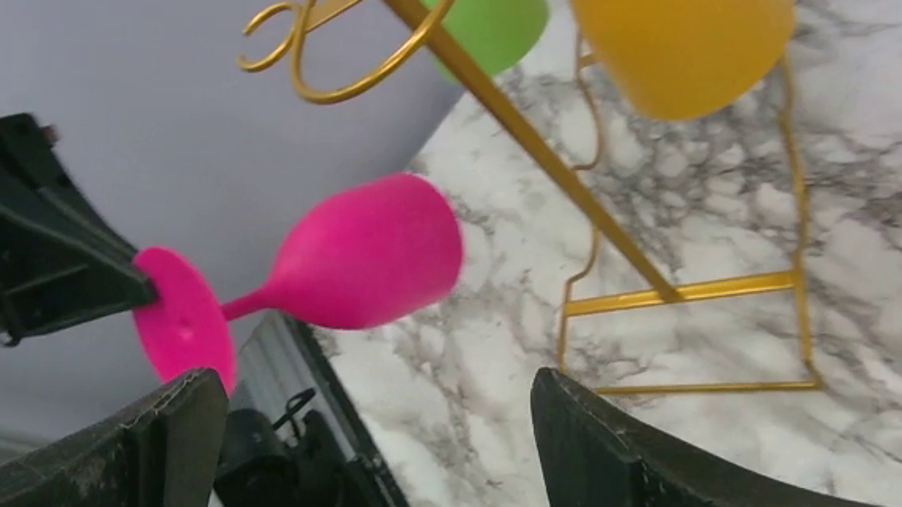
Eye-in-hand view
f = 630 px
fingertip-to-thin pink disc located at [183, 332] lateral offset (centimeters; count left as positive): 9
forward gripper travel left to the thin pink disc located at [183, 332] (centimeters): 8
